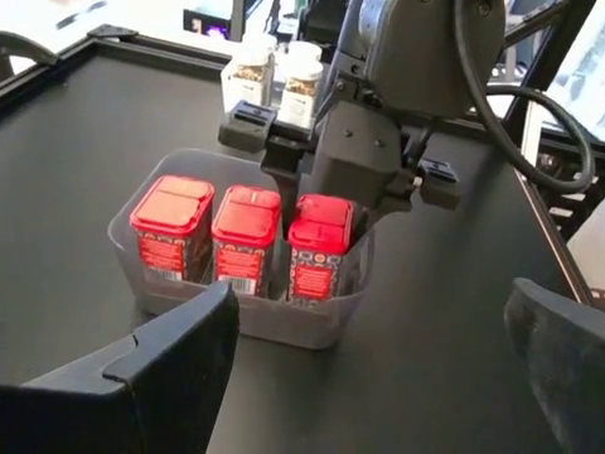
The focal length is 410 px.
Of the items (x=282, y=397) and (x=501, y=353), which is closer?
(x=282, y=397)

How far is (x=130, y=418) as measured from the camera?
6.0 centimetres

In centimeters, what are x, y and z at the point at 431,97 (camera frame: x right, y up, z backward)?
(6.5, 6.4, -19.9)

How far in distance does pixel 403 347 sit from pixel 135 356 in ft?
1.090

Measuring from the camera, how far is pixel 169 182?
1.130 feet

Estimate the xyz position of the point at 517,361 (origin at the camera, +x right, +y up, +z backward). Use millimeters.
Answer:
(205, -128, -370)

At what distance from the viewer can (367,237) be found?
35.1cm

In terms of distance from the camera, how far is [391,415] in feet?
1.035

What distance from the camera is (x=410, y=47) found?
0.187m

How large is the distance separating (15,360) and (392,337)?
0.976 ft

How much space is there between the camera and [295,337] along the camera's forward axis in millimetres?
336

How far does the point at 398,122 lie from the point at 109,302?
10.92 inches

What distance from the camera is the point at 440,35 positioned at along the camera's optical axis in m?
0.184

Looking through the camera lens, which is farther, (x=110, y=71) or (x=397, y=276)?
(x=110, y=71)

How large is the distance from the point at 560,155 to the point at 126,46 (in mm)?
787

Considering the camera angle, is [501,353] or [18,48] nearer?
[501,353]

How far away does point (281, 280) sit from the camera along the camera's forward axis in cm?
38.6
